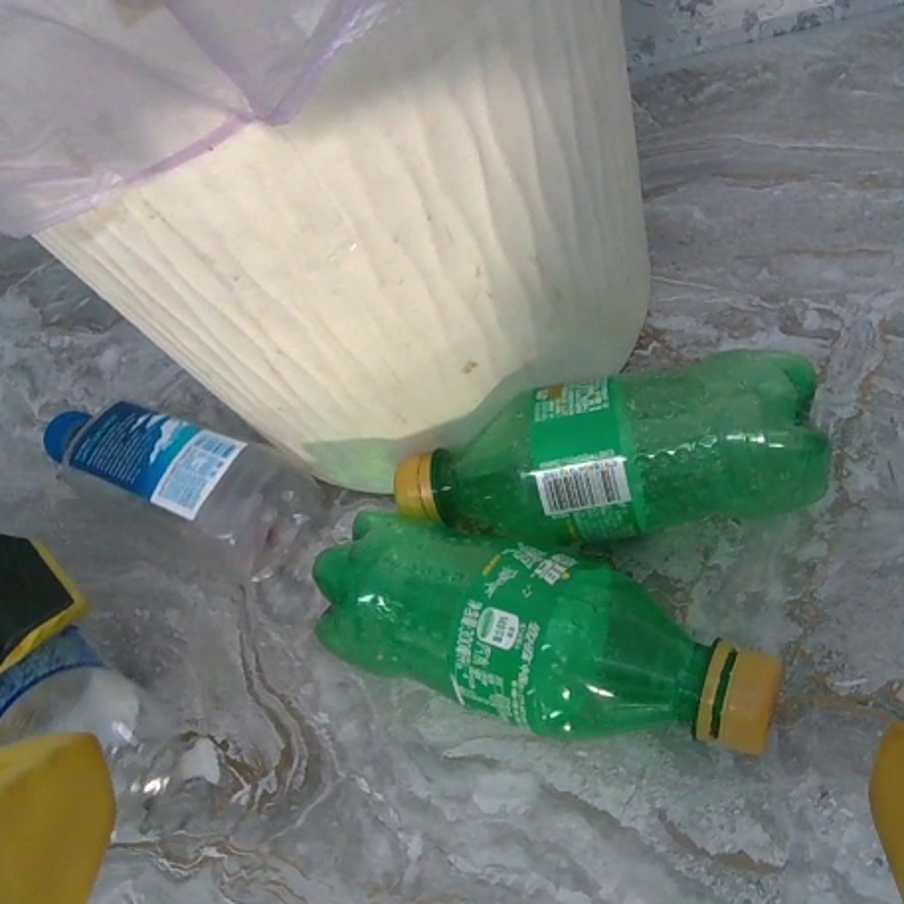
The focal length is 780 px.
Q1. how long the green label seen at (582, 436) in real life
Answer in centimetres.
A1. Roughly 5.8 cm

Q2. Any idea how wide the green label seen at (582, 436) is? Answer in centimetres.
A2. Roughly 3.4 cm

Q3. The green bottle seen at (546, 641) length? Answer in centimetres.
A3. Roughly 15.8 cm

Q4. I need to know which of the green label seen at (582, 436) and the green bottle seen at (546, 641) is farther from the camera.
A4. The green label

Q5. Would a ruler show the green bottle seen at (546, 641) as wider than 10 cm? Reply YES or NO.
A5. NO

